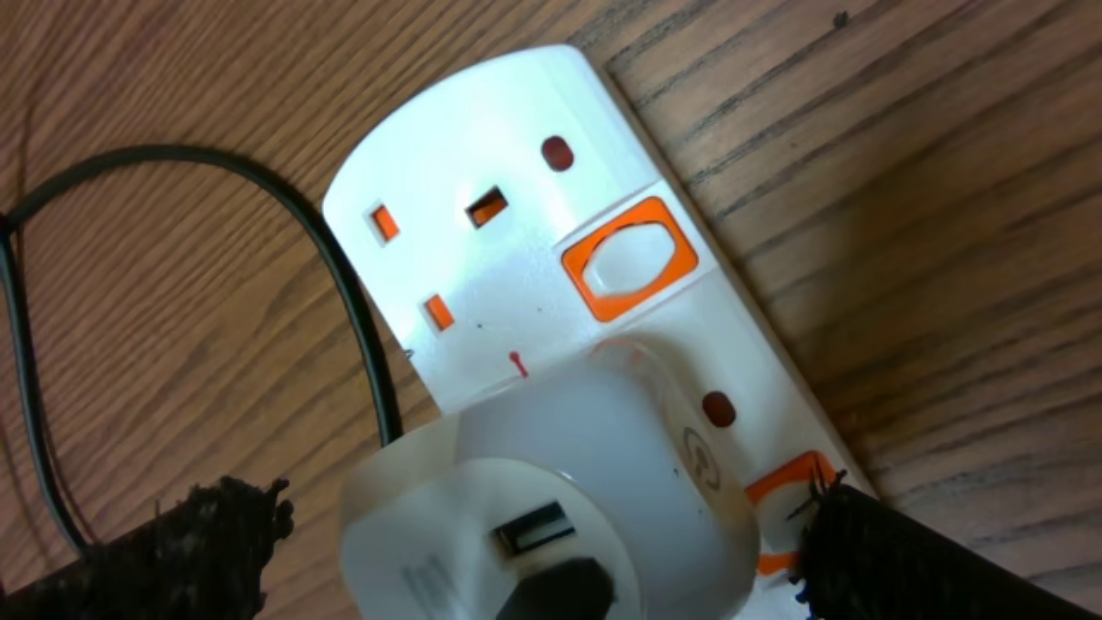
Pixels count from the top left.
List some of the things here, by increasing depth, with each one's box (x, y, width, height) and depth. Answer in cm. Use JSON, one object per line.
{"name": "white plug adapter", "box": [341, 341, 418, 279], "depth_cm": 7.4}
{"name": "white power strip", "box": [324, 45, 547, 508], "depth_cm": 10.7}
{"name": "black cable", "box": [0, 145, 403, 408], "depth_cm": 15.5}

